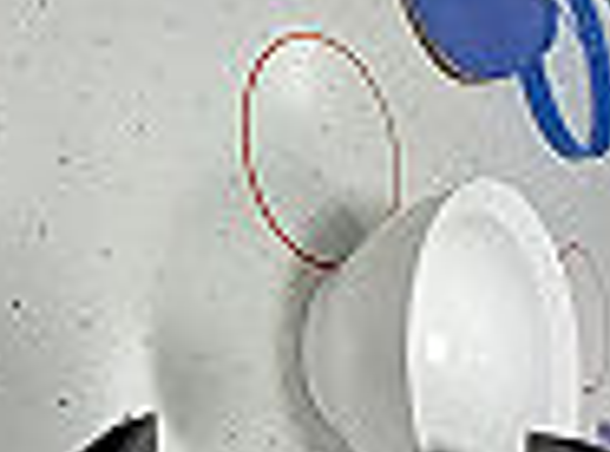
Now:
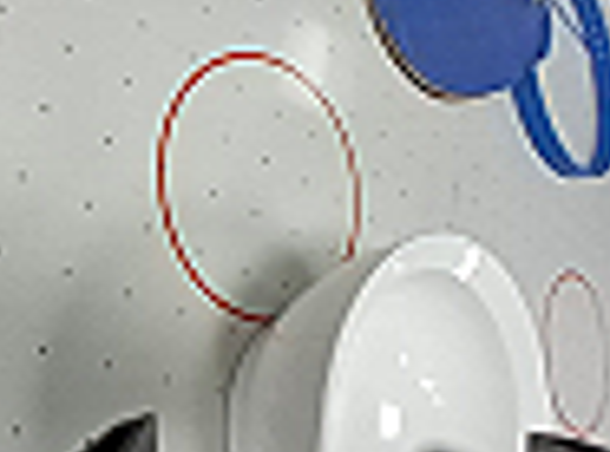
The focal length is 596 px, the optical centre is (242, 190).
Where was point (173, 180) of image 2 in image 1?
[256, 138]
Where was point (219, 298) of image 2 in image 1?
[295, 245]
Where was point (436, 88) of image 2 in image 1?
[456, 69]
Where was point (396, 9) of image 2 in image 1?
[427, 0]
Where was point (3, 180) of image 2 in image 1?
[128, 130]
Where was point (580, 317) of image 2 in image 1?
[583, 283]
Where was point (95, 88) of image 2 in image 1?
[193, 57]
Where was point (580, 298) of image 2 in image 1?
[582, 268]
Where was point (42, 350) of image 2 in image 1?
[160, 273]
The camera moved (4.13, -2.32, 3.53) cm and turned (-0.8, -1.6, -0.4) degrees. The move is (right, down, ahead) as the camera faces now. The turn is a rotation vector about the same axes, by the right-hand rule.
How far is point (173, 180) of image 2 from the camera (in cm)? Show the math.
Match in image 1: (256, 138)
Lens distortion: small
Without the rotation = (256, 138) rotated by (0.8, 1.6, 0.4) degrees = (273, 130)
Parallax in x = 273 - 173 = 100 px
Pixels from centre = 273 - 242 = 31 px
Depth = (focal length · move right - pixels from centre · move ahead) / parallax = (596 · 4.13 - 31 · 3.53) / 100 = (2461.48 - 109.43) / 100 = 2352.05 / 100 = 23.5 cm
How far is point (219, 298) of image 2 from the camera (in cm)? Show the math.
Match in image 1: (295, 245)
Lens distortion: small
Without the rotation = (295, 245) rotated by (0.8, 1.6, 0.4) degrees = (311, 237)
Parallax in x = 311 - 219 = 92 px
Pixels from centre = 311 - 242 = 69 px
Depth = (focal length · move right - pixels from centre · move ahead) / parallax = (596 · 4.13 - 69 · 3.53) / 92 = (2461.48 - 243.57) / 92 = 2217.91 / 92 = 24.1 cm
